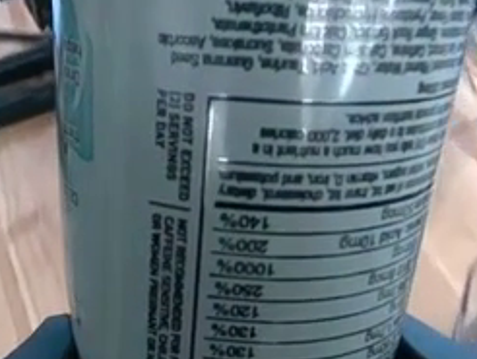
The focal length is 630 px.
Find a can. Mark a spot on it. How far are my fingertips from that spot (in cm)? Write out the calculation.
Where the fingertips would meet: pixel (231, 341), depth ≈ 10.9 cm
Can: pixel (266, 0), depth ≈ 6.4 cm
Forward = object depth − fingertip depth = 6.4 − 10.9 = -4.5 cm
Right of the fingertips ≈ -0.1 cm
Down from the fingertips ≈ -4.2 cm
Straight-line distance = √(forward² + right² + down²) = √((-4.5)² + (-0.1)² + (-4.2)²) = 6.2 cm
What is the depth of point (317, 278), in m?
0.07
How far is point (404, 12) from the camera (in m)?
0.07
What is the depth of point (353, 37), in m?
0.07
